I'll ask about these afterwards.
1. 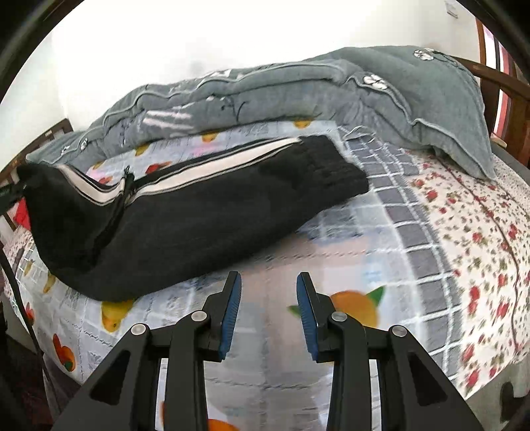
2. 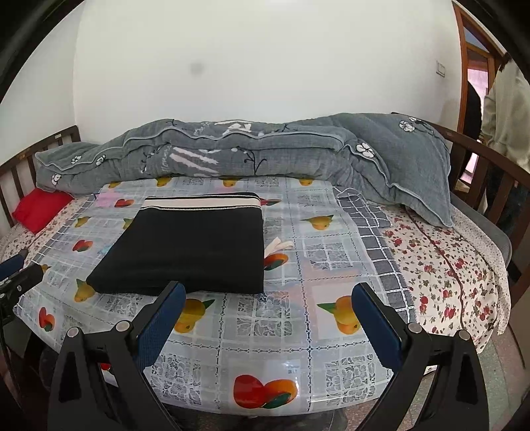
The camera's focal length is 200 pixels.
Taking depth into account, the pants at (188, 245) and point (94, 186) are 683 mm apart.
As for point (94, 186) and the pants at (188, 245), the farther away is point (94, 186).
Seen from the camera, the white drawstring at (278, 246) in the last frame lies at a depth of 397 mm.
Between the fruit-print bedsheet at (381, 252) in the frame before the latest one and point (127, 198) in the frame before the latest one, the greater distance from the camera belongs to point (127, 198) in the frame before the latest one.
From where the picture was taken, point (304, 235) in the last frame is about 425 mm away.
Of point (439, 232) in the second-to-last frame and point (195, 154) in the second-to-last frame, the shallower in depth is point (439, 232) in the second-to-last frame.
